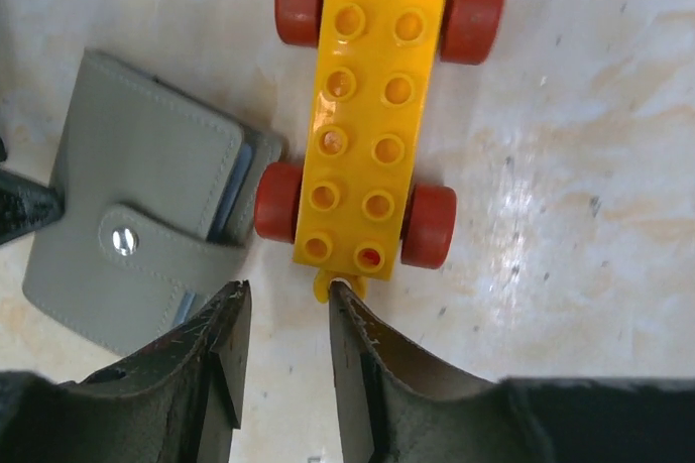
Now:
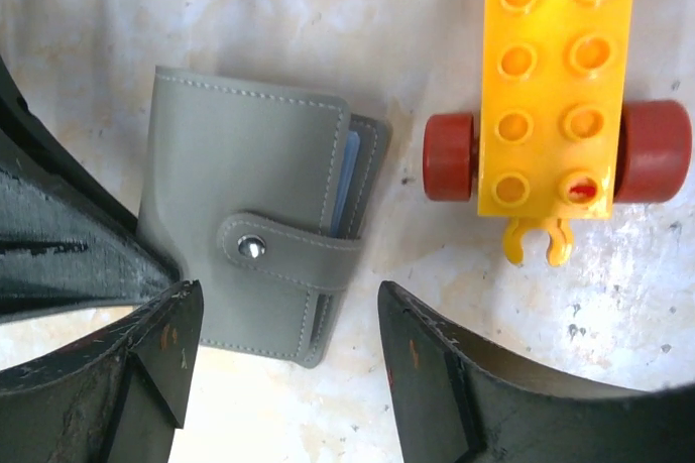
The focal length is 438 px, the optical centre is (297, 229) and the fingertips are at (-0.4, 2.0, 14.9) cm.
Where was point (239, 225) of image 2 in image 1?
[116, 216]
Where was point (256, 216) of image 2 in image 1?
[133, 211]
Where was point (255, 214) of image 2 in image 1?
[133, 208]
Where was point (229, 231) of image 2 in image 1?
[105, 221]
